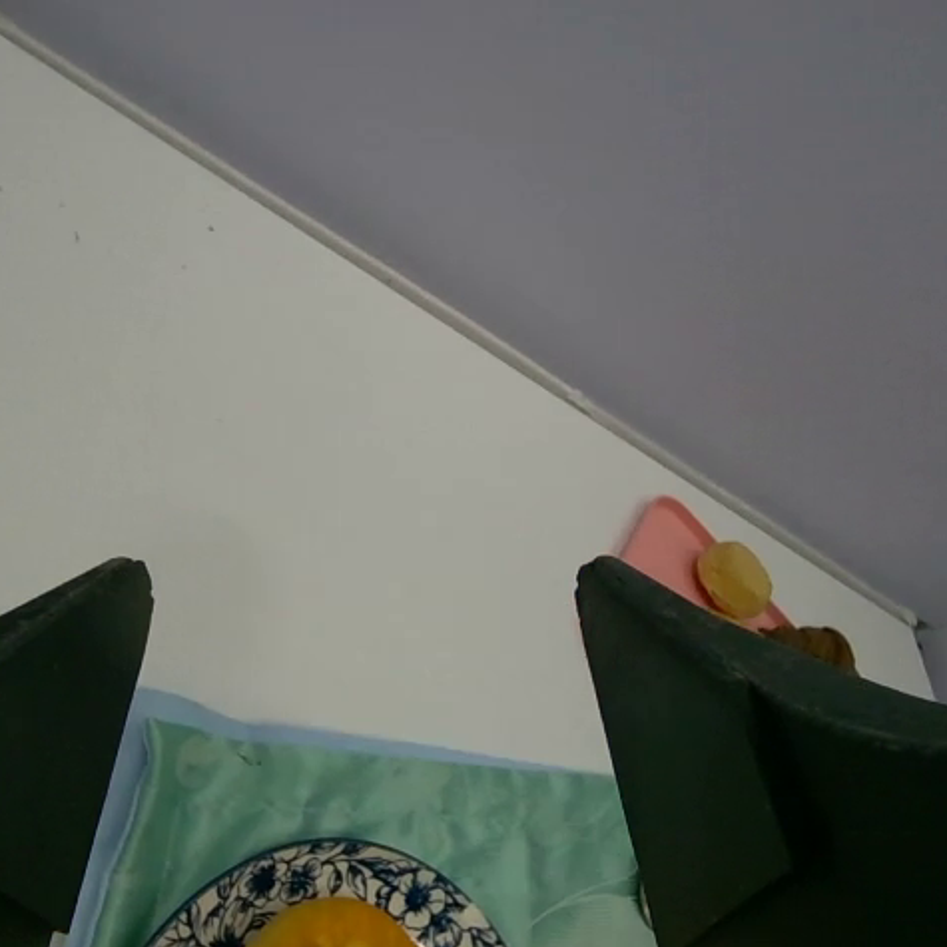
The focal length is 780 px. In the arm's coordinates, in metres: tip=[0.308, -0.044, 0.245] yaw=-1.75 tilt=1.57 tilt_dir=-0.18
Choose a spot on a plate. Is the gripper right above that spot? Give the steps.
Plate: at (214, 926)
Where the gripper would land: (56, 843)
Offset right in the image ≈ 0.063 m
Offset up in the image ≈ -0.024 m
Image right, in the arm's axes = (cos(yaw), sin(yaw)) = (cos(-1.75), sin(-1.75)) = (-0.178, -0.984)
Image up, in the arm's axes = (-sin(yaw), cos(yaw)) = (0.984, -0.178)
Move = offset right · image right + offset up · image up = 0.063 · (-0.178, -0.984) + (-0.024) · (0.984, -0.178) = (-0.035, -0.058) m
Target = tip + move = (0.308, -0.044) + (-0.035, -0.058) = (0.273, -0.102) m
Distance to move = √((-0.035)² + (-0.058)²) = 0.068 m
Lined up (within 0.02 m)? 0.068 ≥ 0.02, so no
